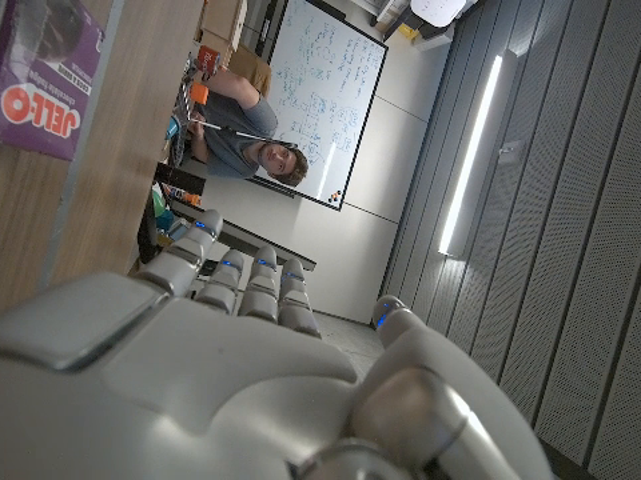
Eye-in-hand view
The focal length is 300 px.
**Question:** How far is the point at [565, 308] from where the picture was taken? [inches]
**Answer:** 50.2 in

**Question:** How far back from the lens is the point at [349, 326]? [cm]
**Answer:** 245.5 cm

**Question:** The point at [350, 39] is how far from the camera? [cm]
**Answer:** 211.3 cm

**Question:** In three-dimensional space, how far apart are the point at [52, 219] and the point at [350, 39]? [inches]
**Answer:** 90.3 in

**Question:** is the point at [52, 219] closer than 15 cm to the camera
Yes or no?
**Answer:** no

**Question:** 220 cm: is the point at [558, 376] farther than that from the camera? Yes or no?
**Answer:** no

